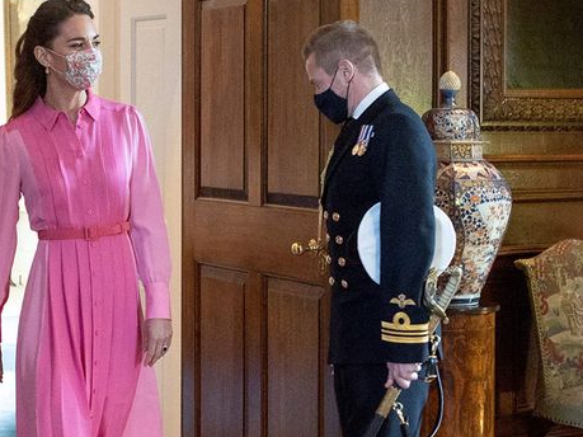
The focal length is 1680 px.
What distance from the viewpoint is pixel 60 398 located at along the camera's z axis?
408 cm

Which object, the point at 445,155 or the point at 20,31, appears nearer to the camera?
the point at 445,155

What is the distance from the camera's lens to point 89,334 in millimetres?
4125

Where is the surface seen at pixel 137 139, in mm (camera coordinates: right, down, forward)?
(-387, -201, 4235)

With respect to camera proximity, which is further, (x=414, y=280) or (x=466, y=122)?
(x=466, y=122)

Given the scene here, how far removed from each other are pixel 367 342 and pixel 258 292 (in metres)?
1.06

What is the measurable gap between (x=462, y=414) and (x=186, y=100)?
1.38m

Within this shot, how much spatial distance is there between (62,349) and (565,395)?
240 cm

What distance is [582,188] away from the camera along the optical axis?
21.3 feet

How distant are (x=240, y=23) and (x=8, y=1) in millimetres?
5812

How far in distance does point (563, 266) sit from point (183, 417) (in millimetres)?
1472

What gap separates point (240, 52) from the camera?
17.4 ft

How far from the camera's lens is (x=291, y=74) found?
16.6 feet

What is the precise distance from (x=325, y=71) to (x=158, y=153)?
171cm

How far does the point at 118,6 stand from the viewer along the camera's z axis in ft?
20.0

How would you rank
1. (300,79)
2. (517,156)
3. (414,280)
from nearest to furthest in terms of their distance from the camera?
(414,280), (300,79), (517,156)

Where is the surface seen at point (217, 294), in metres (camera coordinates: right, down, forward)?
(-0.24, 0.25, 5.50)

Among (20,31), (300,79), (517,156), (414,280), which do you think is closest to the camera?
(414,280)

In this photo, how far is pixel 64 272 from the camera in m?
4.11

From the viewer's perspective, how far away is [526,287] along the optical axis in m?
6.32

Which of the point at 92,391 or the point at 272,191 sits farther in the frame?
the point at 272,191

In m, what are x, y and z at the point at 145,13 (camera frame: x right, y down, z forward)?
(-0.52, -0.73, 5.96)

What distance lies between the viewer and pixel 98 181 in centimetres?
415
